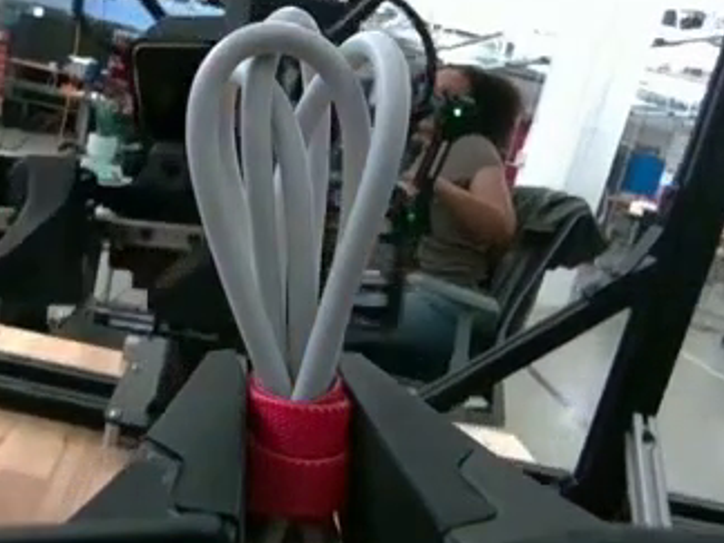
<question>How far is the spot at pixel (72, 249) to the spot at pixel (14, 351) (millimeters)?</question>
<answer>453 millimeters.</answer>
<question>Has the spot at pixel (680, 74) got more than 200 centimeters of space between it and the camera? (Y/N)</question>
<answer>Y.</answer>
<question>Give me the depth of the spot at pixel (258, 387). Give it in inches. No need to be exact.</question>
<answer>4 inches.</answer>
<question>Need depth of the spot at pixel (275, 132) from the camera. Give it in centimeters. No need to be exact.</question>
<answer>10 centimeters.</answer>
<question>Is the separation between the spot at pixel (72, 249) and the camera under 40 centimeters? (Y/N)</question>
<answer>Y.</answer>
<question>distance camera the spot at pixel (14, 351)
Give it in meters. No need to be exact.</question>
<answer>0.65 meters.</answer>
